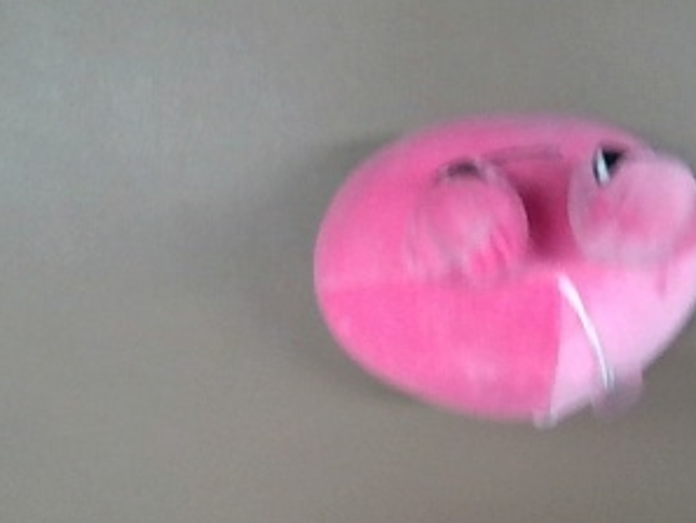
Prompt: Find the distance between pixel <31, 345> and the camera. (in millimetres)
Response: Around 541 mm.

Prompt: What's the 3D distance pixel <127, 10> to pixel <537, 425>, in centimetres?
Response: Somewhere around 32.8 cm.

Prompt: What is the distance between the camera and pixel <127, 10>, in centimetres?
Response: Depth: 51.7 cm.

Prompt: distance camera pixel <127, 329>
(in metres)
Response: Estimated at 0.536 m.

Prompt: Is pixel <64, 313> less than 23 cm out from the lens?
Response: no

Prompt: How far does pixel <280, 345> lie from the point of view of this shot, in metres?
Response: The camera is 0.532 m from pixel <280, 345>.

